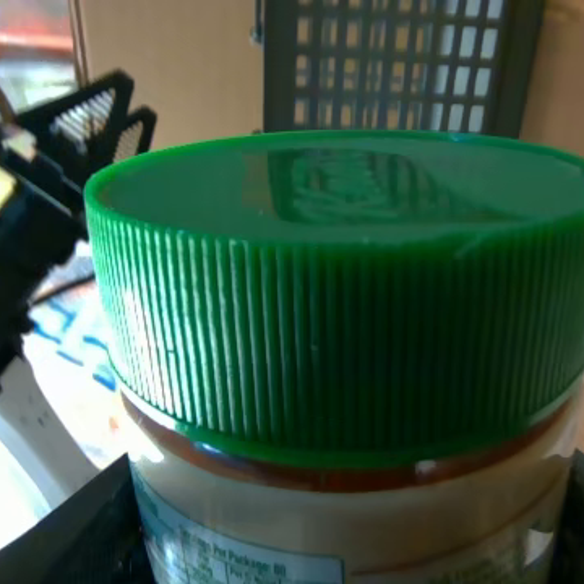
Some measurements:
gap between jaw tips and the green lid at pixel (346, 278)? 5.9 cm
